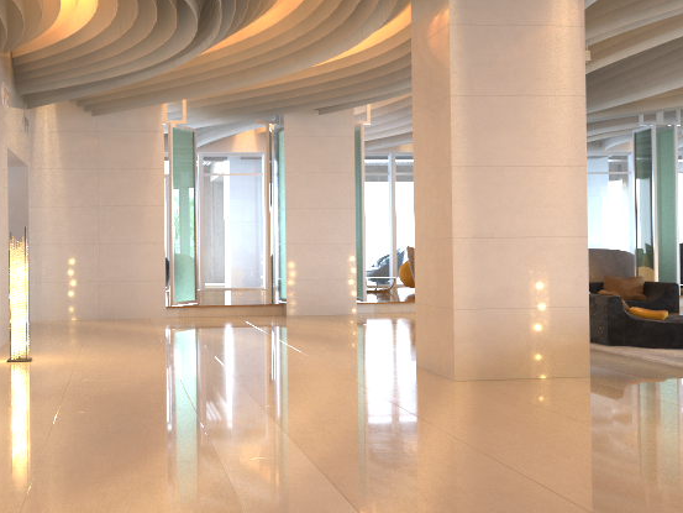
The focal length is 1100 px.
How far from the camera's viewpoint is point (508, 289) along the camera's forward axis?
978 centimetres

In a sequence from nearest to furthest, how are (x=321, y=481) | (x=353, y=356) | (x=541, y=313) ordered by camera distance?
(x=321, y=481) < (x=541, y=313) < (x=353, y=356)

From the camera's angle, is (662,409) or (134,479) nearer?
(134,479)

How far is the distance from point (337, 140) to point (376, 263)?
840 cm

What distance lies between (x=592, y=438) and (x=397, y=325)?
9759mm

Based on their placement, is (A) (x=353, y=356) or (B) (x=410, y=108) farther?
(B) (x=410, y=108)

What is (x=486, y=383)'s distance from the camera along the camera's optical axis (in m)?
9.49

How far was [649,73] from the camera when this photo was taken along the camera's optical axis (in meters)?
17.0

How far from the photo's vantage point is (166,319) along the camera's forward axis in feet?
60.6

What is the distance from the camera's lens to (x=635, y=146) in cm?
2166

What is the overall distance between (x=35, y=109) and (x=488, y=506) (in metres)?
15.1

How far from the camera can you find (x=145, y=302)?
18865 mm

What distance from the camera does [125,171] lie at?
18.8 metres

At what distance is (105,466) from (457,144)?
4.89 metres

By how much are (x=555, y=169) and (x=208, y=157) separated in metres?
17.4

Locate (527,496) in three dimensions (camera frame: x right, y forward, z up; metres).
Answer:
(0.87, 5.24, -1.13)

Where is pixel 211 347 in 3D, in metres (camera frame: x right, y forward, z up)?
(-1.56, 13.07, -1.10)

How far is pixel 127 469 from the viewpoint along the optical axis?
5.87 metres

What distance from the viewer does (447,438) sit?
22.4 ft

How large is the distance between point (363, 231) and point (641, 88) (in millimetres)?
5277

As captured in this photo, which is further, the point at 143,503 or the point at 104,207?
the point at 104,207

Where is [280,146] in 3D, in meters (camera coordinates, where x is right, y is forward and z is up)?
(-1.08, 19.45, 1.96)

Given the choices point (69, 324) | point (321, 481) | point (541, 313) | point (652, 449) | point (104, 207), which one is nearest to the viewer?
point (321, 481)
